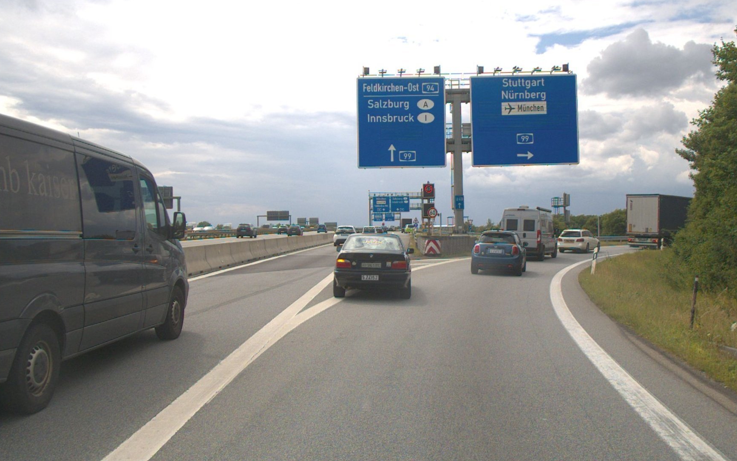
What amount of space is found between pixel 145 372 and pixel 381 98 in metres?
38.7

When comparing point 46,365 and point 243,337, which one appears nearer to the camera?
point 46,365

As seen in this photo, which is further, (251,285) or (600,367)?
(251,285)

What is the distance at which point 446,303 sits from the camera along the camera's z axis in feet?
46.3

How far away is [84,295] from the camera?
21.0 feet

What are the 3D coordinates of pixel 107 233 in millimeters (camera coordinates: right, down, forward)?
(-2627, 28, 7002)

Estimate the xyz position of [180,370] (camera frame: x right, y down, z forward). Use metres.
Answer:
(-1.97, 1.40, 7.27)

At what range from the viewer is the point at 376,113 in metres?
44.6

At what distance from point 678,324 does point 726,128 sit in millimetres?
8865

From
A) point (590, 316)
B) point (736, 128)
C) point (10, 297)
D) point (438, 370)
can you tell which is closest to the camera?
point (10, 297)

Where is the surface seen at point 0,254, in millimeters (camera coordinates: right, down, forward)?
(-2654, 167, 5039)

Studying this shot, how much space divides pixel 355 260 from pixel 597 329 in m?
5.15

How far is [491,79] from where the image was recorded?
44.5 meters

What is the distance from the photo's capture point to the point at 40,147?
5802 millimetres

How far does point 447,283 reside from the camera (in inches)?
749

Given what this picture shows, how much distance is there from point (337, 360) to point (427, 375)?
121cm

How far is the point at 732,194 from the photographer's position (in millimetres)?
16284

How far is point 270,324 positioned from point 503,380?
15.6ft

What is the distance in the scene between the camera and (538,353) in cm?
844

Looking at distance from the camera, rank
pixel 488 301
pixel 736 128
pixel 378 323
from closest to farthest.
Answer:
pixel 378 323 → pixel 488 301 → pixel 736 128

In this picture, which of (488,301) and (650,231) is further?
(650,231)

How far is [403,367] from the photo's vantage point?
755cm

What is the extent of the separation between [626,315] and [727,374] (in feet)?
15.3
